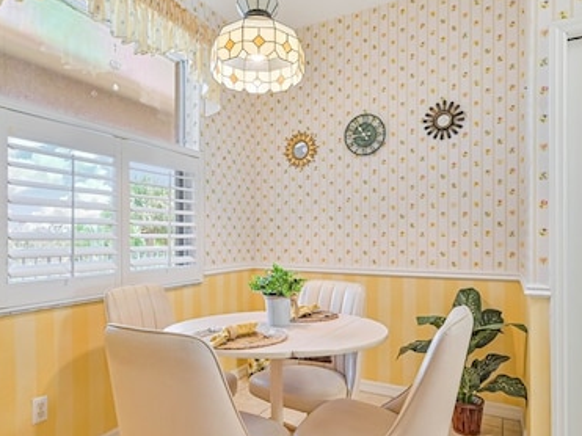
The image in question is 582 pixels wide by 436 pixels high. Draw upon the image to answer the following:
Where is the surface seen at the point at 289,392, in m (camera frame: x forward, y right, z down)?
(1.89, -0.01, 0.85)

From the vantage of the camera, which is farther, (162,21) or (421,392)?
(162,21)

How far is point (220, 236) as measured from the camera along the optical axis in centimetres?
323

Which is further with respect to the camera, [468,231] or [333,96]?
[333,96]

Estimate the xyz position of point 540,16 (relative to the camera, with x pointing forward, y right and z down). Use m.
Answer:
(2.10, 1.21, -0.97)

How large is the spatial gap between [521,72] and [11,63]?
2.96m

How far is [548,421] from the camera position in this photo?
6.46 ft

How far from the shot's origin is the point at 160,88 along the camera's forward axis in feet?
9.43

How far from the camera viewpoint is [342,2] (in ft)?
10.5

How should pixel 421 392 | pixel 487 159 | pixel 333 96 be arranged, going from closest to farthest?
pixel 421 392 → pixel 487 159 → pixel 333 96

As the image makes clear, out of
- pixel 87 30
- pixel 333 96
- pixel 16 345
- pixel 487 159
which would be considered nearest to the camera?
pixel 16 345

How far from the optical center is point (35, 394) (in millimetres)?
1831

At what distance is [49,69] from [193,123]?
1.05 meters

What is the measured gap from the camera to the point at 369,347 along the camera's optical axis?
1.52m

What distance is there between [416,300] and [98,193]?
2272 mm

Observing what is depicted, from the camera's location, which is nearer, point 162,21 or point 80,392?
point 80,392

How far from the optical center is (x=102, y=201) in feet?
7.26

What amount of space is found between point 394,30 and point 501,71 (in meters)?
0.84

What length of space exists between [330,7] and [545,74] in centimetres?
177

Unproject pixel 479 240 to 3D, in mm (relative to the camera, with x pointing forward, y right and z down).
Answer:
(2836, 1290, 170)

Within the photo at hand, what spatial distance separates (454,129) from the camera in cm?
295

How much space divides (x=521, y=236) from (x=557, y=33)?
1223 millimetres

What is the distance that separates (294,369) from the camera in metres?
2.15
